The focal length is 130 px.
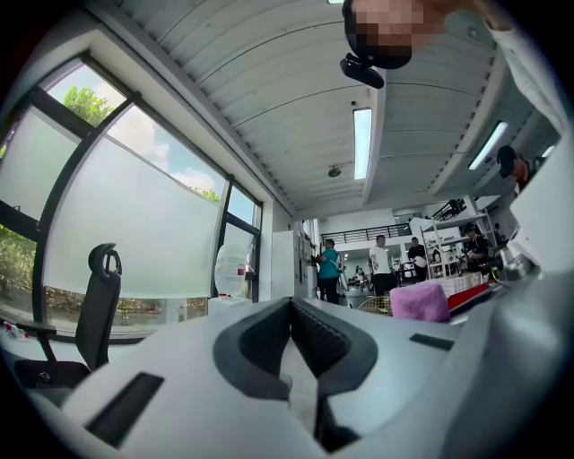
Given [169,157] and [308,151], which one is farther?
[308,151]

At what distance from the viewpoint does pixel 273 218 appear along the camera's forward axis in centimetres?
262.5

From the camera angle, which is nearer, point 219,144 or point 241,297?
point 219,144

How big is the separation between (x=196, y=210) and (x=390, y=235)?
5353 mm

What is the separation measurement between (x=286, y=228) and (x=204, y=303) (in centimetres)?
228.5

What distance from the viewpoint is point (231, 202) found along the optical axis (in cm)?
208.3

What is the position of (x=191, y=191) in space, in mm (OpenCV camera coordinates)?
(-1131, -454, 1386)

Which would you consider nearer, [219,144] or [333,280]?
[219,144]

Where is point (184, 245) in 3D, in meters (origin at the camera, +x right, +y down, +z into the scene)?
(-1.098, 0.170, 1.247)

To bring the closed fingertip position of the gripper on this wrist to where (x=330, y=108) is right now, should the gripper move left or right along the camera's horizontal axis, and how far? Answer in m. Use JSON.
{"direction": "right", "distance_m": 0.523}

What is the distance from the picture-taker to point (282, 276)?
2.125 m

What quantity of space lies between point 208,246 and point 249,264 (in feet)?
3.027

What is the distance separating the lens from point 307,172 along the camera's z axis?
7.793 ft

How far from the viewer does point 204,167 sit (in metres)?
1.583

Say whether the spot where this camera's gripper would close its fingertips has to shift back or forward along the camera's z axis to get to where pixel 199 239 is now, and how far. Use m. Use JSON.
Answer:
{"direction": "forward", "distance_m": 1.323}

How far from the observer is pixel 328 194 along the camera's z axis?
3066 millimetres

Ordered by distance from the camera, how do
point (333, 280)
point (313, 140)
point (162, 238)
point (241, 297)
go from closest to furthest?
point (162, 238), point (313, 140), point (241, 297), point (333, 280)

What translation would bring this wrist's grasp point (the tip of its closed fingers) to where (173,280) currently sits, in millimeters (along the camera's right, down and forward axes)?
(-1129, 452, 955)

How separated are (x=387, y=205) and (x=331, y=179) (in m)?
1.631

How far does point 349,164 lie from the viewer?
214.0 centimetres

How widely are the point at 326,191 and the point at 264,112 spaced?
2.061m

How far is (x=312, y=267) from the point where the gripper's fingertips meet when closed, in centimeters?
291.4

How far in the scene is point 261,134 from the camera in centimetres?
163.6

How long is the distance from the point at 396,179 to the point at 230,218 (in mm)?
3361

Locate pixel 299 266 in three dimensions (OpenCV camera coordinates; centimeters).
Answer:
(22.1, 66.1, 233.2)

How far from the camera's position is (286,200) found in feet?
10.398

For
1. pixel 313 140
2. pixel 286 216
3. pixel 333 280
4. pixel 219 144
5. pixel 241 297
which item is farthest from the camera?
pixel 286 216
